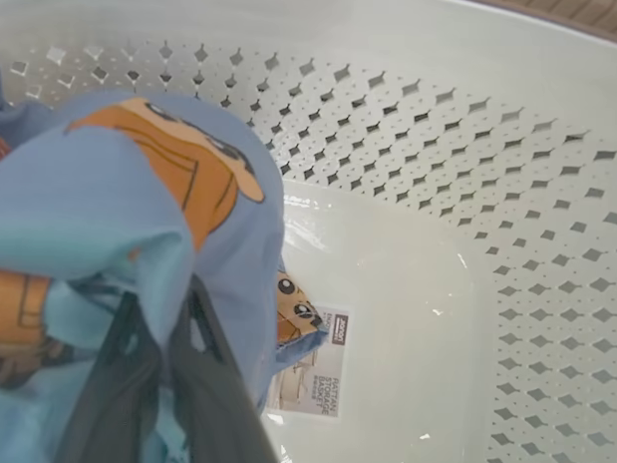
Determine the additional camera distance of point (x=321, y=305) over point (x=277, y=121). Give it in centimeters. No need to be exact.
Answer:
The front-to-back separation from point (x=277, y=121) back to point (x=321, y=305) is 6 cm.
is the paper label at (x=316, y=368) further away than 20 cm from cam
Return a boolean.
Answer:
true
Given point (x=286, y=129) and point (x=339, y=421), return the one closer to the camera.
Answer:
Between point (x=286, y=129) and point (x=339, y=421), the one closer to the camera is point (x=286, y=129).
